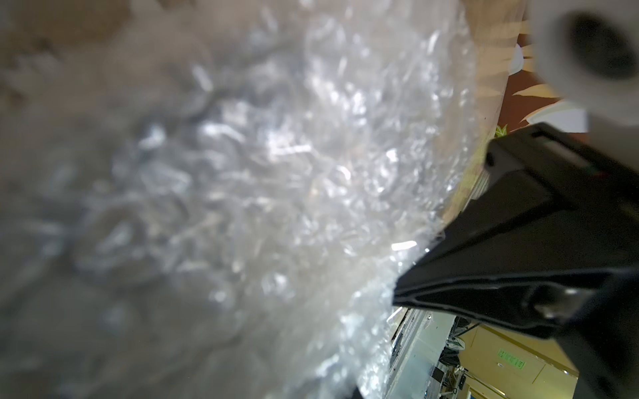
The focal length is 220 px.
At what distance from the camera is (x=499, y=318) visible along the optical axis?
104mm

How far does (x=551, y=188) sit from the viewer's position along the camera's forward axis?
8.9 centimetres

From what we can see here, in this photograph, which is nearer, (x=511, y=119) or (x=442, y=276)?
(x=442, y=276)

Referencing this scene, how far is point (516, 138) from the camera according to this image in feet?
0.36

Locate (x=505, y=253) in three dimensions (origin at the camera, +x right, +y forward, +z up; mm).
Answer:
(71, 85, -20)

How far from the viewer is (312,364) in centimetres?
6.7

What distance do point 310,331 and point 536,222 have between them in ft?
0.30

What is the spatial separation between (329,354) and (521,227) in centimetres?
8.5

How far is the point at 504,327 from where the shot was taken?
0.339ft

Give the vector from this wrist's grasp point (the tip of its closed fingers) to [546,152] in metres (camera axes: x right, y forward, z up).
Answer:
(0.102, 0.004, 0.069)

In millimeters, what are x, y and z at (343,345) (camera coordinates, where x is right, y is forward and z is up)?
(9, 78, -49)

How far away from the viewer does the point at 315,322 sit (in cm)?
7.5

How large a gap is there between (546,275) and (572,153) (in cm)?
5.6

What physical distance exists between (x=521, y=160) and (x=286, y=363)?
0.12 metres

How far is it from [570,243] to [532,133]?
0.189ft

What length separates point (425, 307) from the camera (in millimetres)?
108

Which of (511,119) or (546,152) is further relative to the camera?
(511,119)

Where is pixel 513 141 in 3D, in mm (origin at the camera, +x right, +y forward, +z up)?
(96, 110, 26)

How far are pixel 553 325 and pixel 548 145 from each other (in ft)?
0.24

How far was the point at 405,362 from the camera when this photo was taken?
11.22 inches

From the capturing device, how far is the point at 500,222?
9.0 centimetres

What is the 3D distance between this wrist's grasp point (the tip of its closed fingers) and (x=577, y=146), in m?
0.13

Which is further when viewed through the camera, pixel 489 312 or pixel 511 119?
pixel 511 119
